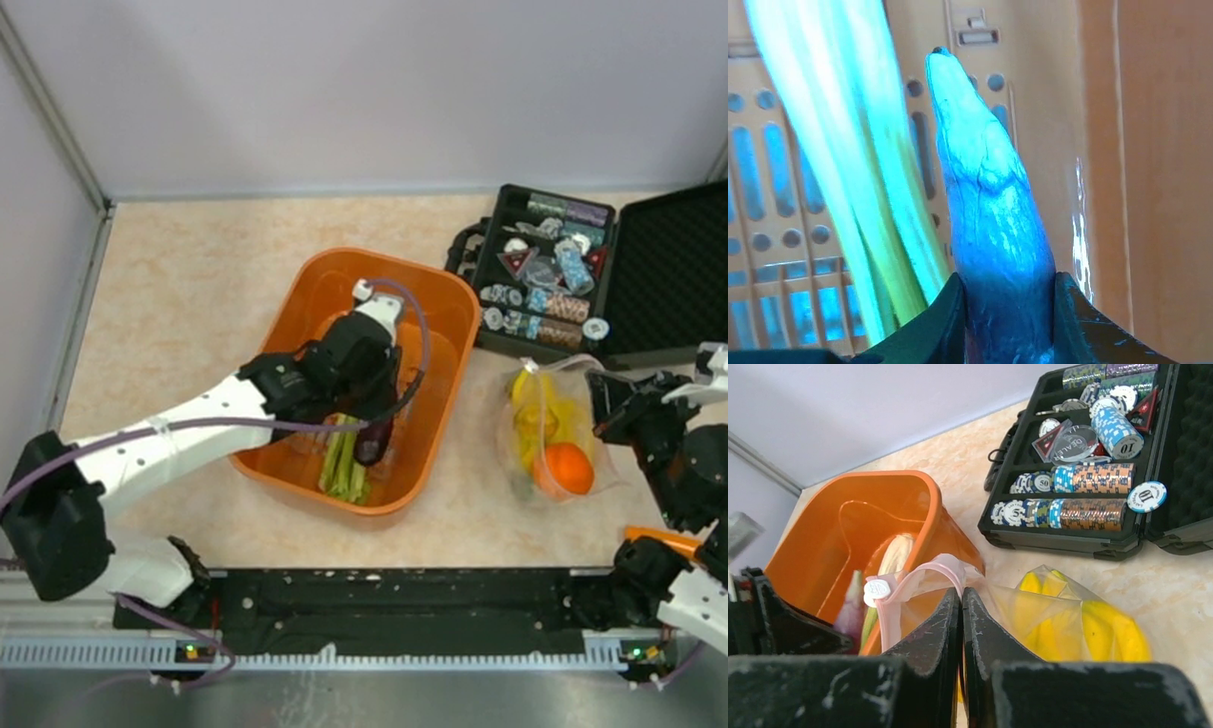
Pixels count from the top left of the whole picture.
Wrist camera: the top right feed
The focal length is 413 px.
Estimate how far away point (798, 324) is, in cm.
23.9
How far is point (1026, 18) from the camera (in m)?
0.238
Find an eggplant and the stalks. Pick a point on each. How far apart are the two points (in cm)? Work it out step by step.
Eggplant: at (984, 191), depth: about 12.0 cm
Stalks: at (841, 144), depth: about 19.6 cm
Difference in the image plane: about 8.0 cm
Depth difference = 19.6 - 12.0 = 7.6 cm
Total distance = sqrt(difference in the image plane^2 + depth difference^2) = sqrt(8.0^2 + 7.6^2) = 11.0 cm
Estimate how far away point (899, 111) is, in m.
0.205
